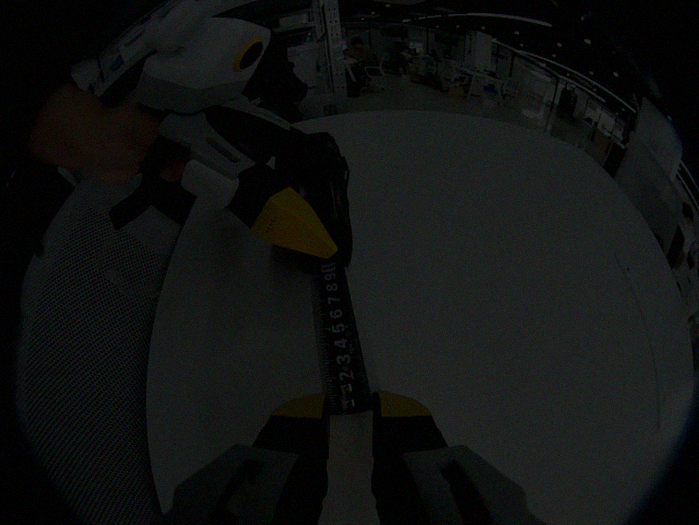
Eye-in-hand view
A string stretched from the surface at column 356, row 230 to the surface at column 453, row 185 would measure 0.12m.
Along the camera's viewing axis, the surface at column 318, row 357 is 0.14m out.
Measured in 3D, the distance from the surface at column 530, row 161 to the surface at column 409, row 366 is 0.39m.
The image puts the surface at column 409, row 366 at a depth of 0.13m.
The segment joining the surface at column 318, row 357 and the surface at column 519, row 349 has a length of 0.14m.
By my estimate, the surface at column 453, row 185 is 0.22m from the camera.
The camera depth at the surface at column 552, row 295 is 0.14m.
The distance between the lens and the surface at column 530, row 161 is 0.26m.
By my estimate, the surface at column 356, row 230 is 0.19m from the camera.
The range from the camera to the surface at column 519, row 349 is 0.13m.
